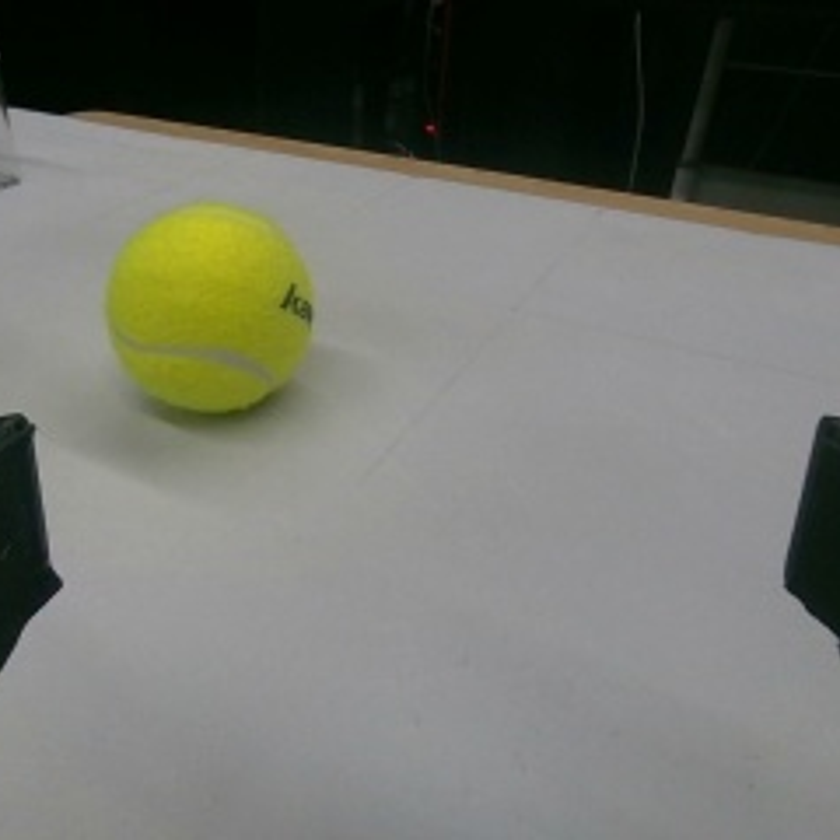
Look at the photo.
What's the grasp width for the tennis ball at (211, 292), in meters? Something like 0.061m.
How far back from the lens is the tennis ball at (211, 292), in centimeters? It's 21.4cm away.
